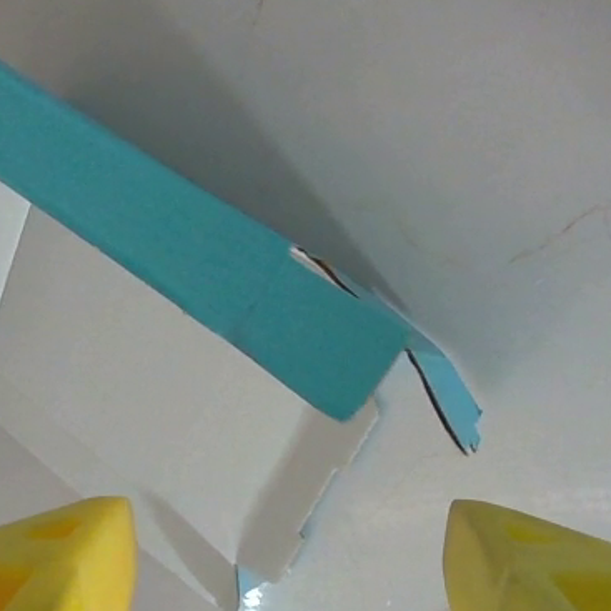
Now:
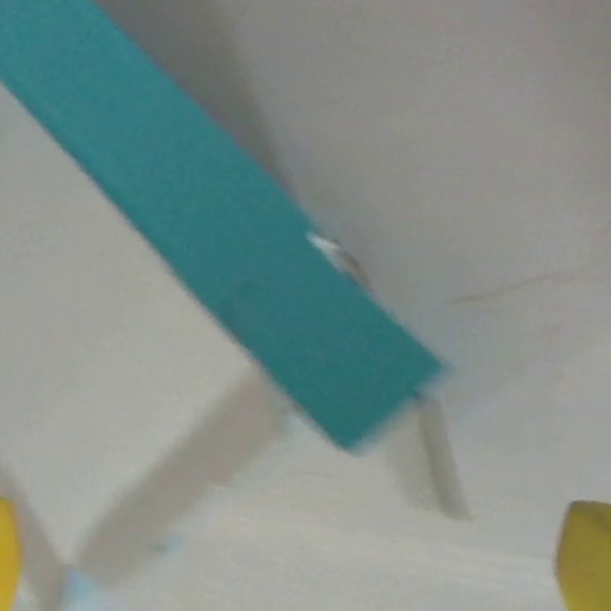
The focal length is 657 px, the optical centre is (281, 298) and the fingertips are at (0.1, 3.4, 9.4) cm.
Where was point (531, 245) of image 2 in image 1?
[569, 185]
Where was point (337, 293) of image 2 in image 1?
[319, 296]
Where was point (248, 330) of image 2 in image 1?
[254, 346]
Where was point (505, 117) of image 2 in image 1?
[501, 75]
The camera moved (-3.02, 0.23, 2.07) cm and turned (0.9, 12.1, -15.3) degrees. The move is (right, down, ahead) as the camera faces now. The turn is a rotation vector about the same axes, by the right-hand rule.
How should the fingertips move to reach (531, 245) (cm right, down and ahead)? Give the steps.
In image 1: (569, 185)
Lens distortion: small
Corrected for the turn = (569, 185) rotated by (-0.9, -12.1, 15.3) degrees = (433, 260)
Shift in x = 433 − 531 = -98 px
Pixels from centre = 433 − 281 = 152 px
Depth = (focal length × move right − pixels from centre × move ahead) ÷ shift = (657 × (-3.02) − 152 × 2.07) ÷ (-98) = (-1984.14 − 314.64) ÷ (-98) = -2298.78 ÷ (-98) = 23.5 cm
Right of the camera = (x − centre x) × depth ÷ focal length = (531 − 281) × 23.5 ÷ 657 = 8.9 cm
Down from the camera = (y − centre y) × depth ÷ focal length = (245 − 298) × 23.5 ÷ 657 = -1.9 cm
From the fingertips = (right, down, depth) − fingertips = (8.9, -1.9, 23.5) − (0.1, 3.4, 9.4) = (8.8, -5.3, 14.1) cm
Between the fingers? no
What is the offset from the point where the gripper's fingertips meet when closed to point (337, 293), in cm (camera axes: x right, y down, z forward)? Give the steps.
In image 1: (319, 296)
Lens distortion: small
Corrected for the turn = (319, 296) rotated by (-0.9, -12.1, 15.3) degrees = (179, 298)
Shift in x = 179 − 337 = -158 px
Pixels from centre = 179 − 281 = -102 px
Depth = (focal length × move right − pixels from centre × move ahead) ÷ shift = (657 × (-3.02) − (-102) × 2.07) ÷ (-158) = (-1984.14 − (-211.14)) ÷ (-158) = -1773 ÷ (-158) = 11.2 cm
Right of the camera = (x − centre x) × depth ÷ focal length = (337 − 281) × 11.2 ÷ 657 = 1.0 cm
Down from the camera = (y − centre y) × depth ÷ focal length = (293 − 298) × 11.2 ÷ 657 = -0.1 cm
From the fingertips = (right, down, depth) − fingertips = (1.0, -0.1, 11.2) − (0.1, 3.4, 9.4) = (0.9, -3.5, 1.8) cm
Between the fingers? no
